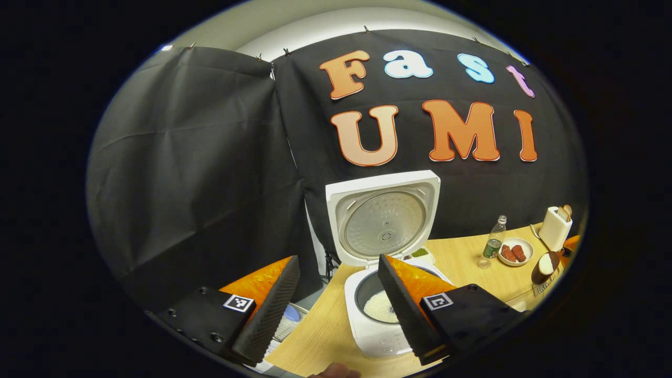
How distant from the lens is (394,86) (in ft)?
1.922

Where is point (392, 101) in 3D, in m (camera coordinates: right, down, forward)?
(0.247, -0.448, 0.618)

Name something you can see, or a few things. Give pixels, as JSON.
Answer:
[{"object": "wooden spoon", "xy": [555, 257]}, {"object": "white rice cooker", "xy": [375, 336]}]

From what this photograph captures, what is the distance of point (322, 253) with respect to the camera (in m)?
1.155

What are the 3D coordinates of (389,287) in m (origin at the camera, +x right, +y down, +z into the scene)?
(0.041, 0.085, 0.105)

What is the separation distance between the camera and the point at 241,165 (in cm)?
61.6

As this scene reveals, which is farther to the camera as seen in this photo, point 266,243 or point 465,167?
point 266,243

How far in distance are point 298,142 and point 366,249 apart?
789 mm

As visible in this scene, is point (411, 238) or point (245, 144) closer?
point (411, 238)

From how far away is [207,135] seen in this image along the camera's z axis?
0.463 metres

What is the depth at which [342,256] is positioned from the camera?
349 millimetres

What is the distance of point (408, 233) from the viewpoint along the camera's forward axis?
33.2cm

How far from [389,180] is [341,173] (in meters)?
0.608

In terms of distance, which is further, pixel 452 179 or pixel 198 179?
pixel 452 179

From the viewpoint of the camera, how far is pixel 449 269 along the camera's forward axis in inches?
16.61

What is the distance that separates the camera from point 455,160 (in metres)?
0.574

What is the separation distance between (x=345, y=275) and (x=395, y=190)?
0.455 meters

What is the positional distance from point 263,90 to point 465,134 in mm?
1096
